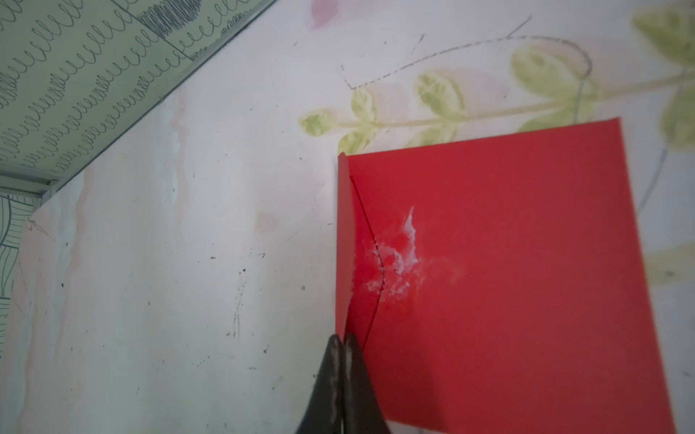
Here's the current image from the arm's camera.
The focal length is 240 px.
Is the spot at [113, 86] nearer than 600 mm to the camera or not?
yes

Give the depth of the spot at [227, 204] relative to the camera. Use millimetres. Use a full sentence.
The distance from the camera to the spot at [227, 204] is 172 mm.

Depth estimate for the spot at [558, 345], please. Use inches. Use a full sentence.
The spot at [558, 345] is at a depth of 3 in.

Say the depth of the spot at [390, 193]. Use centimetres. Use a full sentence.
The spot at [390, 193] is at a depth of 12 cm.

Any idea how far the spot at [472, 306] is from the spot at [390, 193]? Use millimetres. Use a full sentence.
The estimated distance from the spot at [390, 193] to the spot at [472, 306] is 57 mm.

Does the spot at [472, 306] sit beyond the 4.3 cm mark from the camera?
yes

